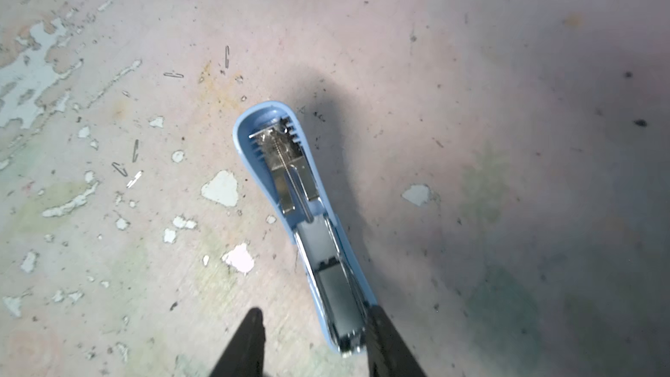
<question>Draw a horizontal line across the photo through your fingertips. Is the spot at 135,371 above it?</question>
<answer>No.</answer>
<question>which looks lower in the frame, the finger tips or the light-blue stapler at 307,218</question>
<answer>The finger tips.</answer>
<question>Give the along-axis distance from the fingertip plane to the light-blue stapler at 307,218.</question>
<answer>1.6 inches forward.</answer>
